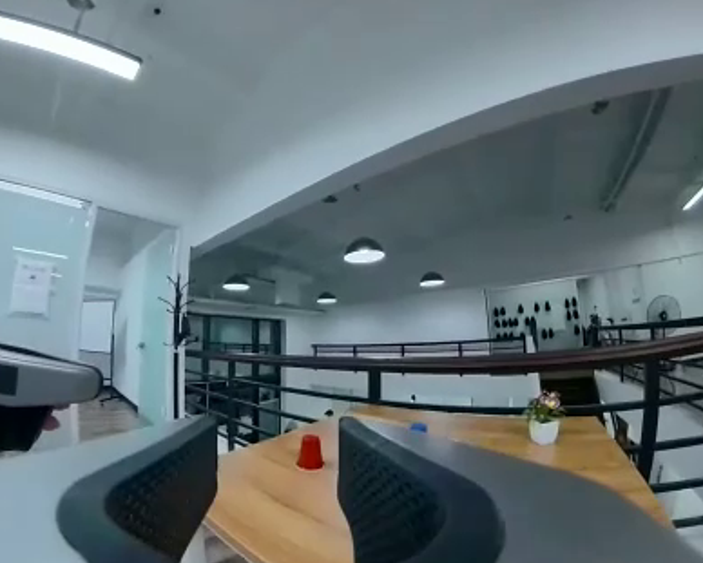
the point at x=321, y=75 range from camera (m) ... 1.93
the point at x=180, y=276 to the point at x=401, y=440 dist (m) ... 2.90
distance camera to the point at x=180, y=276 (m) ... 2.41
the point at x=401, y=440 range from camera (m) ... 0.08
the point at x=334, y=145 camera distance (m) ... 1.73
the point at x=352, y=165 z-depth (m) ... 1.62
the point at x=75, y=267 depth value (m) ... 1.57
